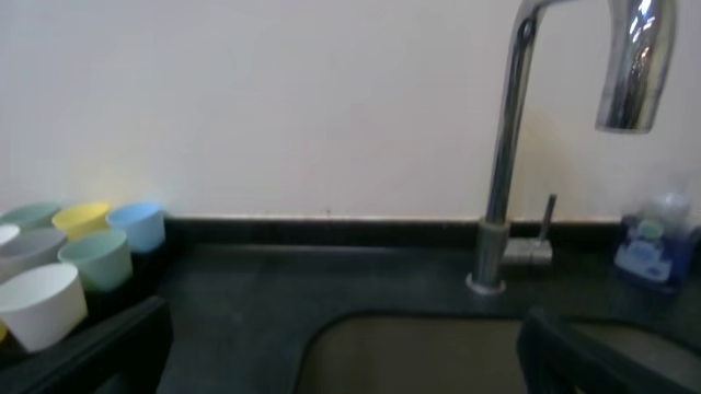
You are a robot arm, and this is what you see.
[request] Lateral offset direction of the faucet near (643,18) relative to the TCP: left or right?
[reply] right
[request] I'd like the distance from the camera to the faucet near (643,18). Answer in centimeters.
[reply] 22.6 cm
[request] how about the faucet near (643,18), up or down from the tool axis in the gripper cam?
[reply] up
